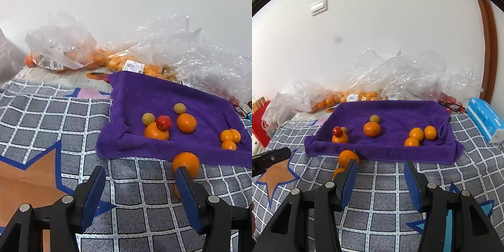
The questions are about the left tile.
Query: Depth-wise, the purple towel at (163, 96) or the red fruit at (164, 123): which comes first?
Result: red fruit
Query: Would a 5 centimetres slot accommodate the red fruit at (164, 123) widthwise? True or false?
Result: True.
